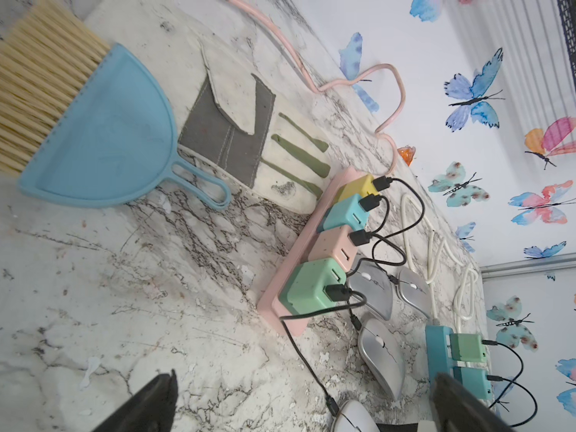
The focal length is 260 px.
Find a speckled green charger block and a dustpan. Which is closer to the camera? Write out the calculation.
Speckled green charger block: pixel (311, 288), depth ~ 19.9 cm
Dustpan: pixel (101, 136), depth ~ 17.4 cm
Depths: 17.4 < 19.9
Closer: dustpan
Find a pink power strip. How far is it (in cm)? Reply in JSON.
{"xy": [287, 264], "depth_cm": 25.7}
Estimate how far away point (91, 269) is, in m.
0.17
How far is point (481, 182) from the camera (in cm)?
61.8
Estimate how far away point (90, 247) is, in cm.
16.7
